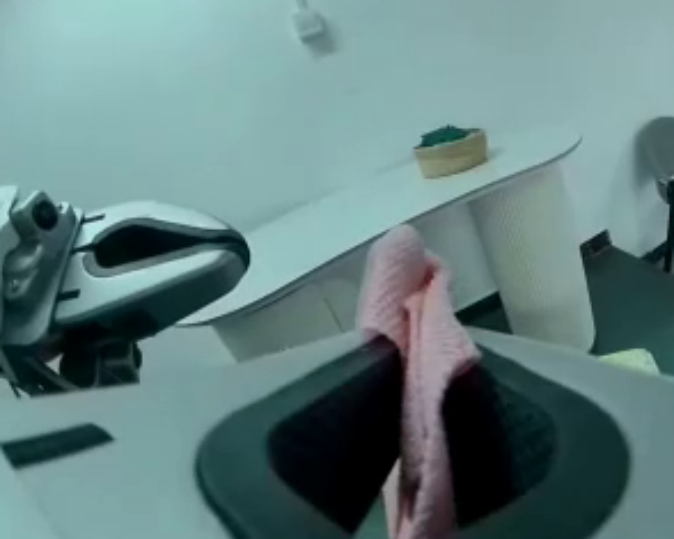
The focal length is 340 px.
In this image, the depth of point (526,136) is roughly 0.864 meters.
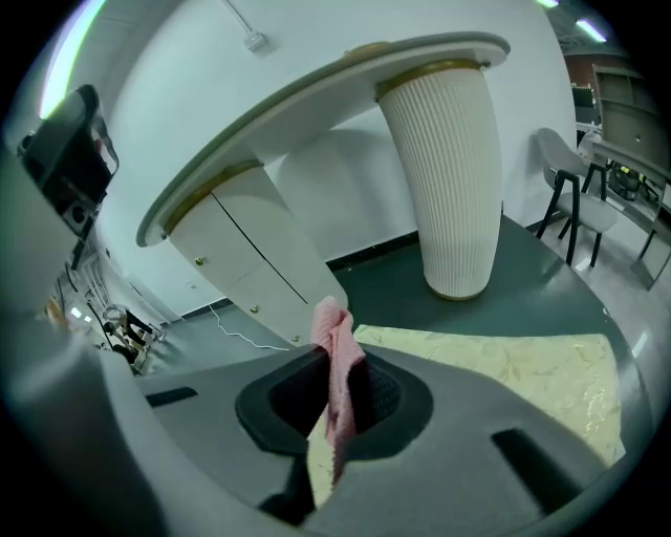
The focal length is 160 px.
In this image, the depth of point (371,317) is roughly 0.694 meters.
